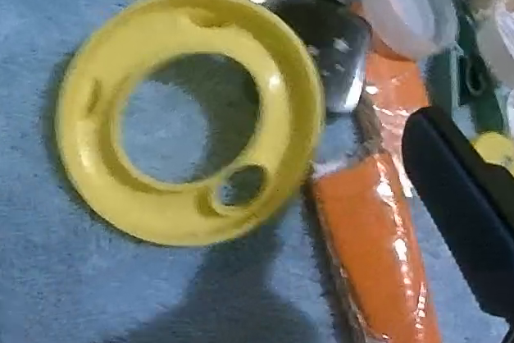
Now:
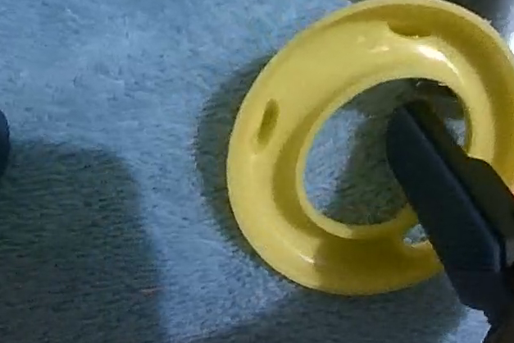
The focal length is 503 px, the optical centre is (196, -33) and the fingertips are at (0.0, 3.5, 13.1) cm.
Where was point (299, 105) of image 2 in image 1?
[113, 78]
